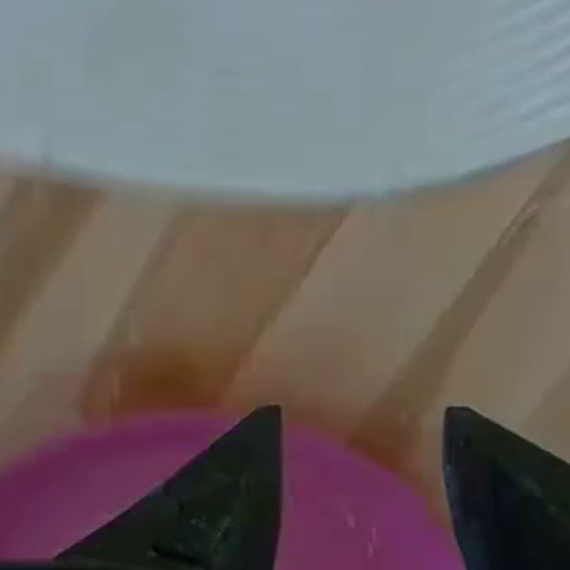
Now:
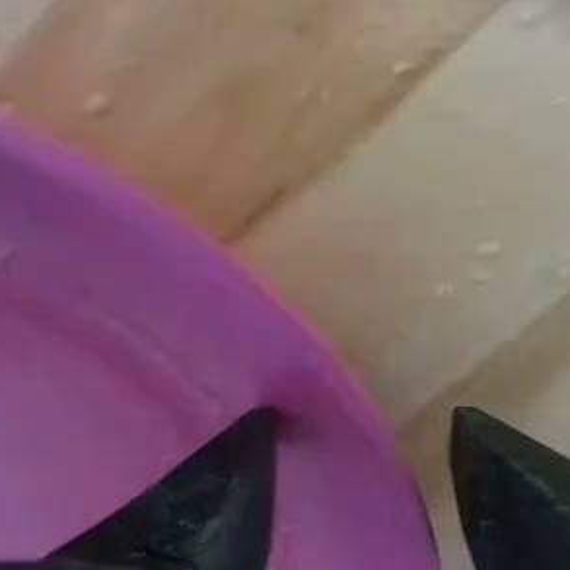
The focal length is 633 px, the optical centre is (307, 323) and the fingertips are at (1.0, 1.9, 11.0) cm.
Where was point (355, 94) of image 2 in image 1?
[291, 266]
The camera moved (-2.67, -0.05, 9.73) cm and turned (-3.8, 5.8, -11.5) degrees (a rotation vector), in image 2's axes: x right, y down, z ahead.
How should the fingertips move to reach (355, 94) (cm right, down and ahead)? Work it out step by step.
Match in image 1: (291, 266)
Lens distortion: small
Corrected for the turn = (291, 266) rotated by (3.8, -5.8, 11.5) degrees = (243, 215)
Parallax in y = 215 - 94 = 121 px
Pixels from centre = 215 - 323 = -108 px
Depth = (focal length · move down - pixels from centre · move ahead) / parallax = (633 · (-0.05) - (-108) · 9.73) / 121 = (-31.65 - (-1050.84)) / 121 = 1019.19 / 121 = 8.4 cm
Right of the camera = (x - centre x) · depth / focal length = (355 - 307) · 8.4 / 633 = 0.6 cm
Down from the camera = (y - centre y) · depth / focal length = (94 - 323) · 8.4 / 633 = -3.0 cm
From the fingertips = (right, down, depth) - fingertips = (0.6, -3.0, 8.4) - (1.0, 1.9, 11.0) = (-0.4, -4.9, -2.6) cm
Between the fingers? no
